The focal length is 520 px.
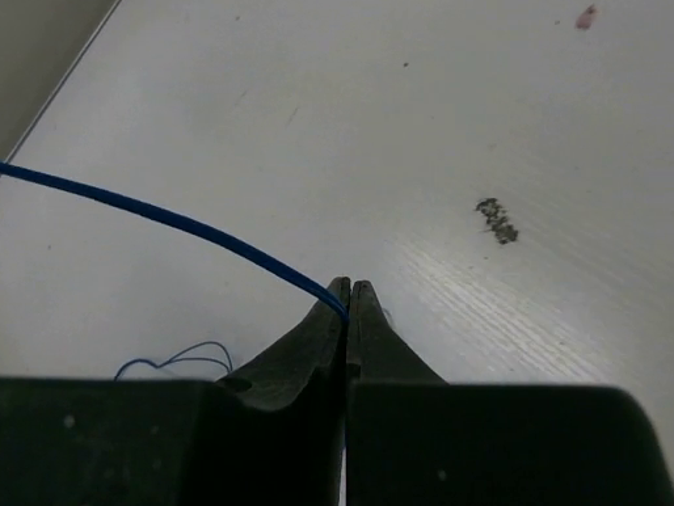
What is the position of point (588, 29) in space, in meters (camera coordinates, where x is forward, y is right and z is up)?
(0.252, 0.130, 0.116)

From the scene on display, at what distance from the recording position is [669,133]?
0.703 feet

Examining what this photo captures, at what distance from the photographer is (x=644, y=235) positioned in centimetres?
20.8

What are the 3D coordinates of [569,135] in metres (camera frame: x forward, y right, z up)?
(0.240, 0.113, 0.057)

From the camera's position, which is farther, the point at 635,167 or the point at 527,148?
the point at 527,148

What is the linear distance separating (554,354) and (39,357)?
40.3 cm

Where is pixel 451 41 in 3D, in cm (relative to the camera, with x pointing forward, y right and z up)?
(30.0, 6.9, 12.8)

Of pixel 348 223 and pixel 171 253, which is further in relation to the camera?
pixel 171 253

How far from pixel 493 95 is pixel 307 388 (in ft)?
0.80

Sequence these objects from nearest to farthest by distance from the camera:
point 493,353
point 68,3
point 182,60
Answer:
point 493,353 < point 182,60 < point 68,3

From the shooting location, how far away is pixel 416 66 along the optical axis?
0.31 metres

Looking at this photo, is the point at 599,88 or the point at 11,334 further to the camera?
the point at 11,334

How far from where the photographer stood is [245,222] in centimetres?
35.1

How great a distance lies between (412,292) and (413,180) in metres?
0.07

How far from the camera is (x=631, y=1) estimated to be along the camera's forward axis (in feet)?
0.80

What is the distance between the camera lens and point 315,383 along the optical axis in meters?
0.08

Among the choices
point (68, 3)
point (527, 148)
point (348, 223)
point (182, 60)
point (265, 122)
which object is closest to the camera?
point (527, 148)

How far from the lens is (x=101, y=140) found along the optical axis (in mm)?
503

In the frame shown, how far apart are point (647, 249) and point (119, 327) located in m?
0.35

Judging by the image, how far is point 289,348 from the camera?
9.5 cm

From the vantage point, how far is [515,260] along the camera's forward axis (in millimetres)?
237

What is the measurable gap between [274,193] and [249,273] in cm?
5.5

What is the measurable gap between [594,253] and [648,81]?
0.287 feet
